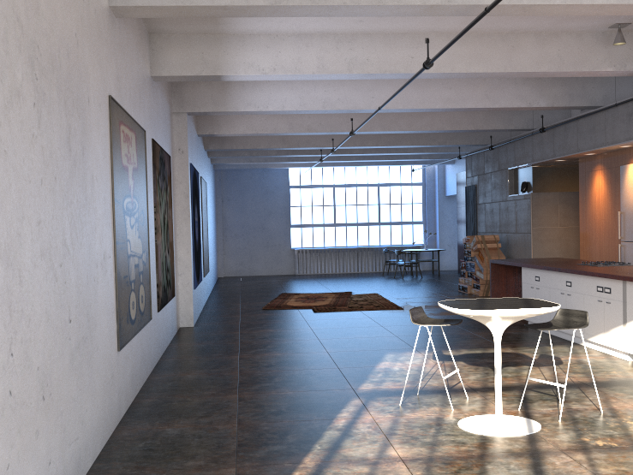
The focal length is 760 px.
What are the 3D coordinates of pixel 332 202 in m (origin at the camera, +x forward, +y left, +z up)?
(25.72, -0.55, 1.18)

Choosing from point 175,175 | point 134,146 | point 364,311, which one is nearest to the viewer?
point 134,146

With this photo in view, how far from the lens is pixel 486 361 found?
8560mm

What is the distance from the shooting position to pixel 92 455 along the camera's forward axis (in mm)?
5109

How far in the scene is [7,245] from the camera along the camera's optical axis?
11.2ft

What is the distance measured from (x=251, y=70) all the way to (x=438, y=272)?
14804 mm

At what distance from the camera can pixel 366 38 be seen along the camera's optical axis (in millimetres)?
9524

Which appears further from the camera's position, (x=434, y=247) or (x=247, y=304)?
(x=434, y=247)

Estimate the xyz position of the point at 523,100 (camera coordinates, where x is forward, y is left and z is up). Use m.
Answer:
(12.70, -3.43, 2.27)

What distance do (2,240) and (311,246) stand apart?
22.3m

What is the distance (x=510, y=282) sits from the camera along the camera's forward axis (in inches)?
490

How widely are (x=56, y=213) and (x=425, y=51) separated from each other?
20.9 feet

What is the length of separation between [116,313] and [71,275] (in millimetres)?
1625

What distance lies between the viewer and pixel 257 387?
7.46 metres

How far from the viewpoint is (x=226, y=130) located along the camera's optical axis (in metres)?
15.1

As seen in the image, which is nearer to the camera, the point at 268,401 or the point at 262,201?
the point at 268,401

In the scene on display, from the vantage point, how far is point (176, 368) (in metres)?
8.59

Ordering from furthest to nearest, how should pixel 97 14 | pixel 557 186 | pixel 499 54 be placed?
pixel 557 186 → pixel 499 54 → pixel 97 14

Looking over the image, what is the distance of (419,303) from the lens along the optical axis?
15072 millimetres

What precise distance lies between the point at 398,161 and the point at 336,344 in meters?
14.8

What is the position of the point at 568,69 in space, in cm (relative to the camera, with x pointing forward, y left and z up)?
(978, -321, 214)

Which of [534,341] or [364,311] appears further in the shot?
[364,311]

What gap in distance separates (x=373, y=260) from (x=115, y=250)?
1964cm
